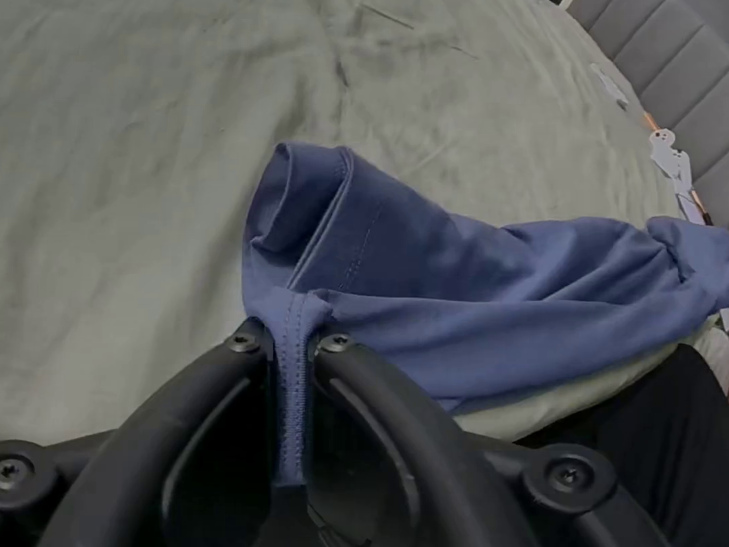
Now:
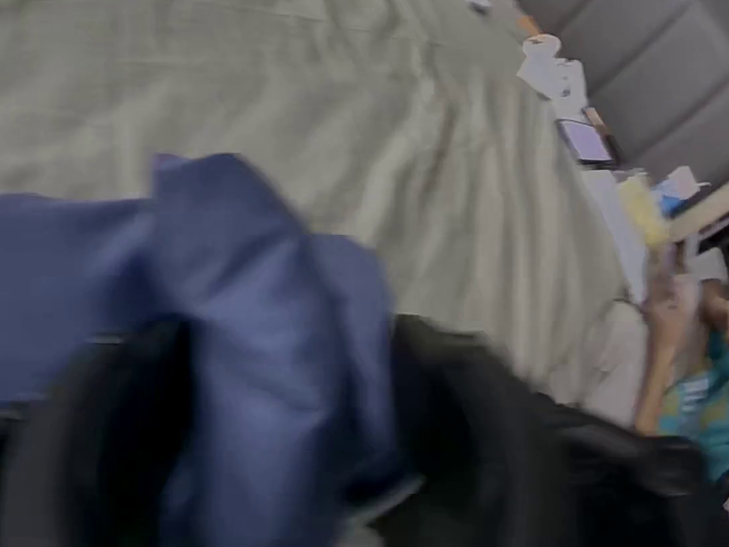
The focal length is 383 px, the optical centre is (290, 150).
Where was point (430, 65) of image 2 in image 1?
[610, 140]
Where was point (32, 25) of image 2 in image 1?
[424, 59]
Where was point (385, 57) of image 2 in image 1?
[587, 130]
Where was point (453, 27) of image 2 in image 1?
[612, 115]
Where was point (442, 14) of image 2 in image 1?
[603, 104]
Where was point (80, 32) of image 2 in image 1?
[453, 73]
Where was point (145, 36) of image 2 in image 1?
[484, 87]
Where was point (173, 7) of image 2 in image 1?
[487, 71]
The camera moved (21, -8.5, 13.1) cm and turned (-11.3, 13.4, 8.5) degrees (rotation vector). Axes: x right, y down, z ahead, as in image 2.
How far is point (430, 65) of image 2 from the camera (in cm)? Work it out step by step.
Match in image 1: (610, 140)
Lens distortion: too large to triangulate
Estimated depth ≈ 44.7 cm
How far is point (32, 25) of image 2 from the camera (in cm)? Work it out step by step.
Match in image 1: (424, 59)
Lens distortion: too large to triangulate
Estimated depth ≈ 22.0 cm
